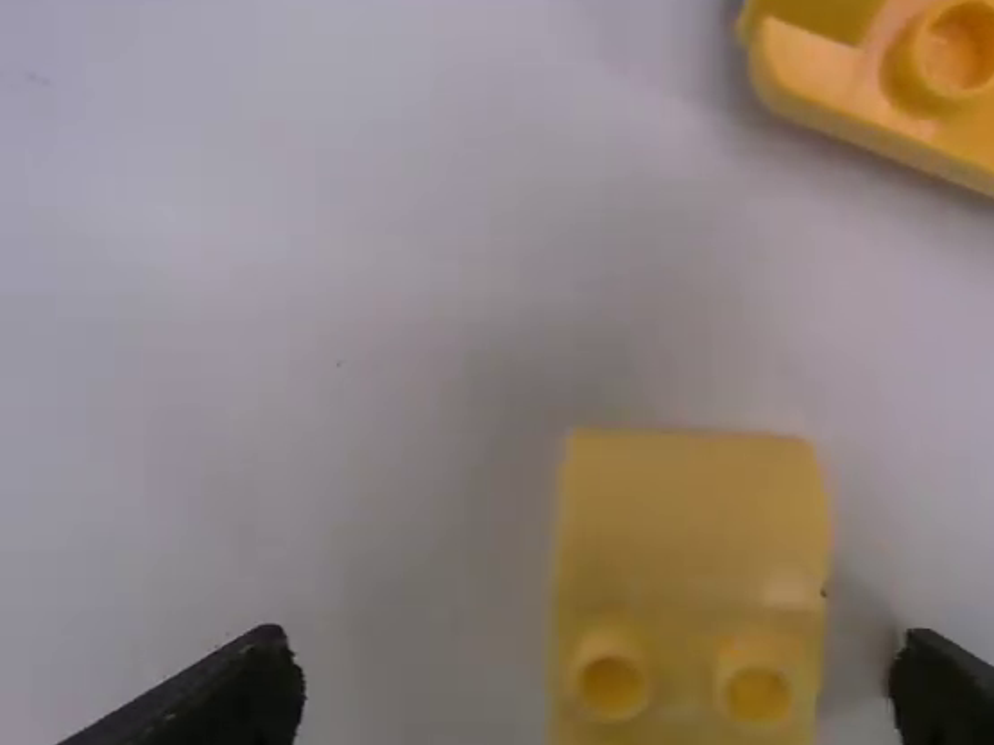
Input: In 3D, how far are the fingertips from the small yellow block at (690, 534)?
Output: 3 cm.
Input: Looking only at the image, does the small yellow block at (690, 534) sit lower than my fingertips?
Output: No.
